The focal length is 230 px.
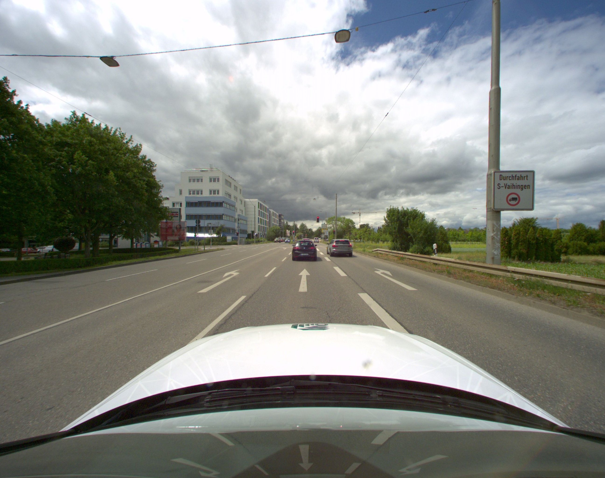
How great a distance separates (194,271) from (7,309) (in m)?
5.88

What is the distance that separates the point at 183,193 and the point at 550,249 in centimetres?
7750

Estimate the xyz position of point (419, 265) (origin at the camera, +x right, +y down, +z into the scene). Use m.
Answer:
(5.07, 1.26, 10.16)

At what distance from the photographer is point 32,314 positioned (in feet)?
15.9

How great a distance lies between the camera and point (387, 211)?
15.4 meters

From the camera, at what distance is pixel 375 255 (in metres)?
16.7

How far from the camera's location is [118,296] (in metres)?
6.20

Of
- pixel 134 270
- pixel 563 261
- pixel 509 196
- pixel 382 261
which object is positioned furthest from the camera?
pixel 563 261

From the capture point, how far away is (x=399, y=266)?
38.6ft

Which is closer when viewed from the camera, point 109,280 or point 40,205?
point 109,280

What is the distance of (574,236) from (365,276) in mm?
44793

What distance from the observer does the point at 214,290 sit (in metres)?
6.79

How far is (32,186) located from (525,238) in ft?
137

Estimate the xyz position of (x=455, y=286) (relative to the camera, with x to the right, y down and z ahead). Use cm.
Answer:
(453, 147, 691)

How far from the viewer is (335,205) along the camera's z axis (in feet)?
157

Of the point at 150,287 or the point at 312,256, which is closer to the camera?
the point at 150,287

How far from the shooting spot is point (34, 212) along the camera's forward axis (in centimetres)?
1237

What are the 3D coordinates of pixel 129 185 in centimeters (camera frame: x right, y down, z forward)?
(-1640, -475, 2099)

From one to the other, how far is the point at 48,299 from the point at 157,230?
36.7 m

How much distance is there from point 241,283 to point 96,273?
8473mm

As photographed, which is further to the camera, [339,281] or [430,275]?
[430,275]

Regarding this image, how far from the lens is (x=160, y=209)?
28271mm

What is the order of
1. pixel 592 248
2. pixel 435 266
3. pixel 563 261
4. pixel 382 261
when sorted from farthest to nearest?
1. pixel 592 248
2. pixel 563 261
3. pixel 382 261
4. pixel 435 266
